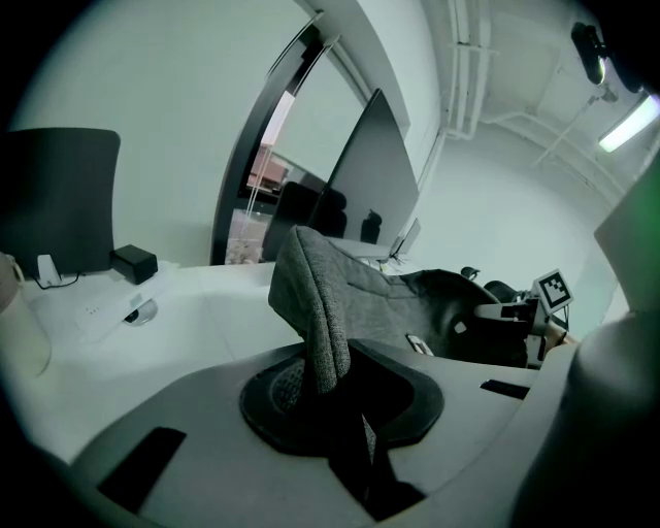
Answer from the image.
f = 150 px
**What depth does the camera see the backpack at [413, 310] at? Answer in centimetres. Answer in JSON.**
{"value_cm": 24.8}

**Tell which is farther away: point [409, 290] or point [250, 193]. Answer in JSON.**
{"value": "point [250, 193]"}

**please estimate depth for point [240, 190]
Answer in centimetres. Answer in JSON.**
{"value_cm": 54.0}

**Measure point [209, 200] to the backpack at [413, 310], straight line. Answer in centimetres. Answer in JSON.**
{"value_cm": 62.3}

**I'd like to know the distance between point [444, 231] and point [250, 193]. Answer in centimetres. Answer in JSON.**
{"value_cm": 233.9}

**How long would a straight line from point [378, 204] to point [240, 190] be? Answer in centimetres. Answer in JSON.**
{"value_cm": 52.9}

